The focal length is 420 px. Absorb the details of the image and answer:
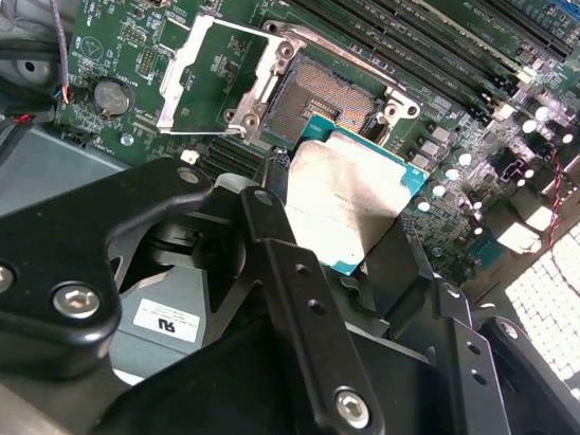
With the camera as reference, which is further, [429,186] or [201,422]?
[429,186]

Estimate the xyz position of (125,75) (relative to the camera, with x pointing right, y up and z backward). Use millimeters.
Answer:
(-96, 83, -249)

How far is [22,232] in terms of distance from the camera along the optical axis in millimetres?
72

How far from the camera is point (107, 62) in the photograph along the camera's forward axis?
245 mm

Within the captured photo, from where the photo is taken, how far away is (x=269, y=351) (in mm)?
76

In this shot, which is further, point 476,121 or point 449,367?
point 476,121

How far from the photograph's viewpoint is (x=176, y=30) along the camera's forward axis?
234 mm

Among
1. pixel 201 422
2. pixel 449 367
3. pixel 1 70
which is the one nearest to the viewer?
pixel 201 422

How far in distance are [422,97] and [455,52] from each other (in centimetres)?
3.0

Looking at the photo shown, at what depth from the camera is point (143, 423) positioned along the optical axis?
57 mm

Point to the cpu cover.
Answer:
(182,71)

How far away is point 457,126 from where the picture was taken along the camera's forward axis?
255 mm

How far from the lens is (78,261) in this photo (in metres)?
0.071

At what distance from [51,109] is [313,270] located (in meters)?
0.237

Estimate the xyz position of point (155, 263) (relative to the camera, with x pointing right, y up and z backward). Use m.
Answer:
(-0.035, -0.012, -0.110)

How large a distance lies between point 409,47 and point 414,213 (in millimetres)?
112

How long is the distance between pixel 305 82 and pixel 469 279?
0.181 metres

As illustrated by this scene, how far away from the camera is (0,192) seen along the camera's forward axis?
21.5cm
